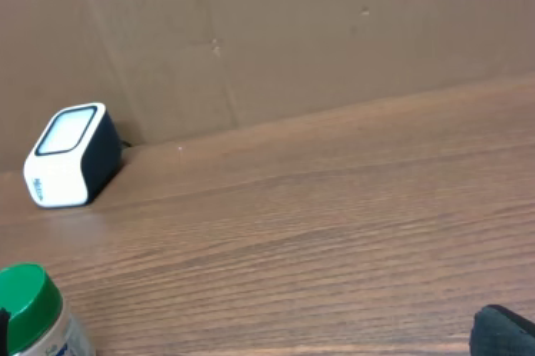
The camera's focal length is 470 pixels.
**The jar: offset from the fingertips, in the hand frame? Tell me briefly.**
To get to the jar: 5.0 inches left, 6.2 inches down and 5.5 inches forward.

